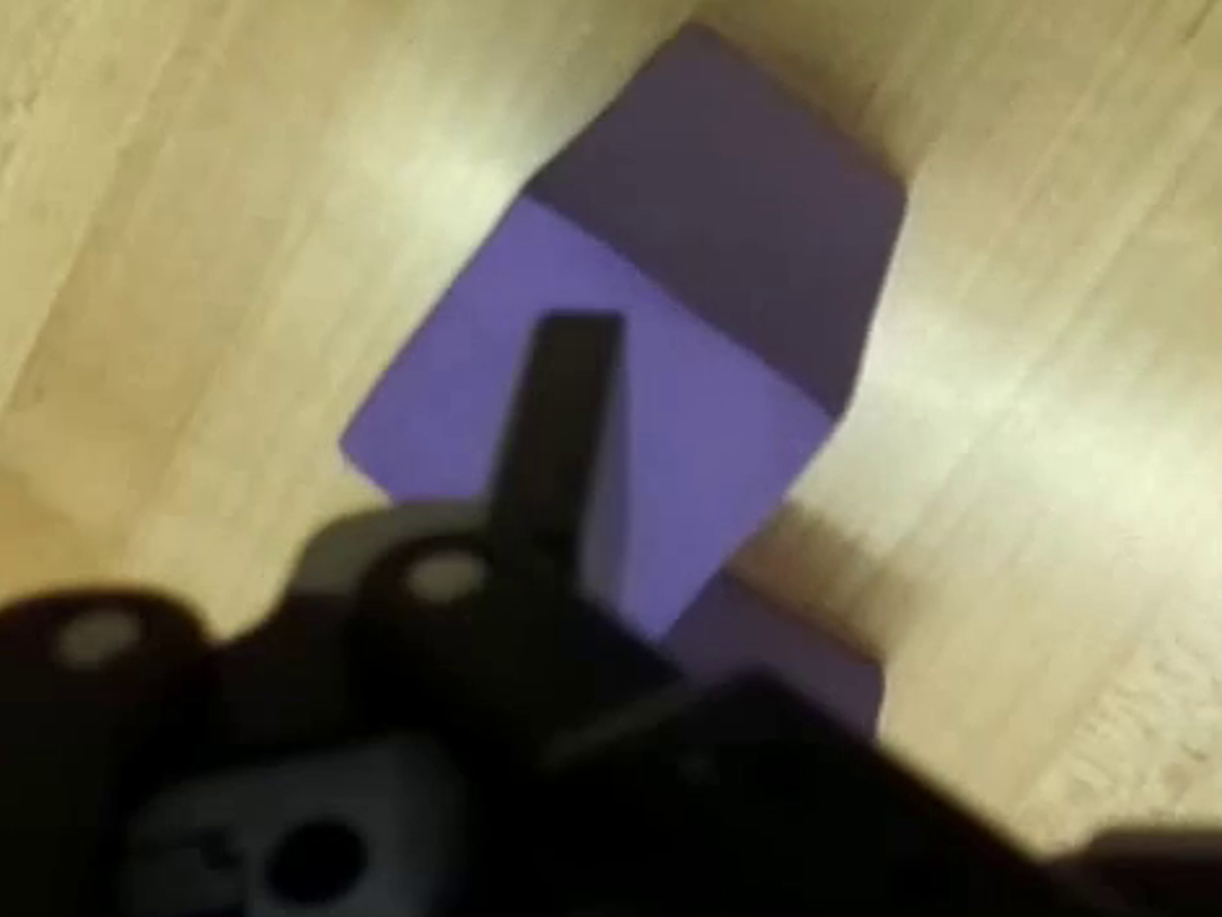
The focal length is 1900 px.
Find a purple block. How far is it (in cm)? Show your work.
Position in the image: (705, 218)
Edge pixels: (498, 223), (807, 462)
Size in pixels = √((807 - 498)² + (462 - 223)²) = 391 px
Real size ≈ 3.7 cm
Depth = focal length × real size / size in pixels = 1900 × 3.7 / 391 = 18.0 cm
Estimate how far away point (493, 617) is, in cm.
10.9
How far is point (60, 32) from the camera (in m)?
0.268
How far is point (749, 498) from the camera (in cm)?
18.1
